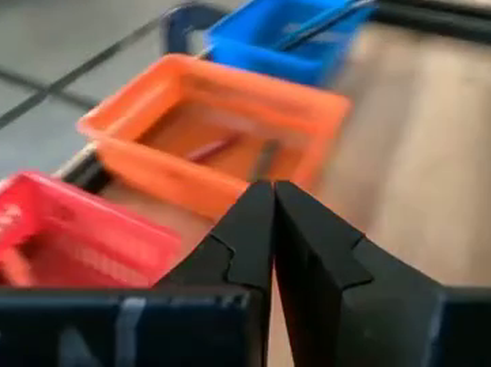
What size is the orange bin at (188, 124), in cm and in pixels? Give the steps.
Actual size ~ 15.4 cm
Edge pixels: (94, 110), (318, 167)
Apparent size = sqrt((318 - 94)**2 + (167 - 110)**2) = 231 px
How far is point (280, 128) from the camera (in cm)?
34.9
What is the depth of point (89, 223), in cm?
24.4
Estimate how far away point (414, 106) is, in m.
0.40
